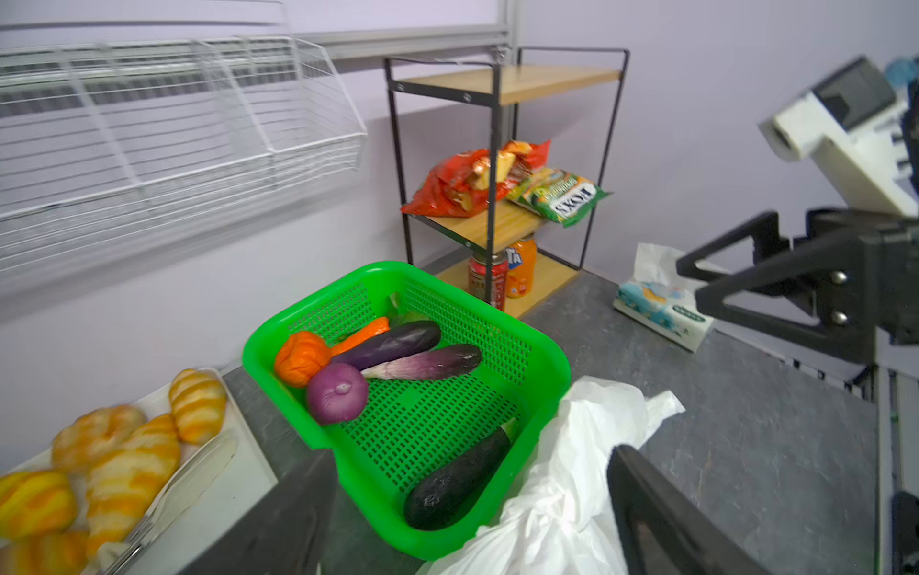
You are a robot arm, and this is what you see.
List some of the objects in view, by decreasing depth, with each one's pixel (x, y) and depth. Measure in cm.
1. orange carrot: [379, 326], 51.5 cm
2. tissue pack: [671, 312], 51.5 cm
3. green snack bag: [563, 197], 50.0 cm
4. dark purple eggplant: [404, 340], 48.2 cm
5. dark purple eggplant: [447, 362], 45.8 cm
6. bread roll: [198, 399], 42.6 cm
7. red snack bag: [458, 186], 42.6 cm
8. orange pumpkin: [304, 353], 41.9 cm
9. green plastic basket: [406, 431], 41.8 cm
10. purple onion: [338, 393], 39.8 cm
11. white tray: [248, 476], 38.1 cm
12. metal tongs: [185, 487], 35.3 cm
13. bread roll: [122, 484], 34.1 cm
14. dark purple eggplant: [434, 504], 32.3 cm
15. white plastic bag: [562, 520], 20.4 cm

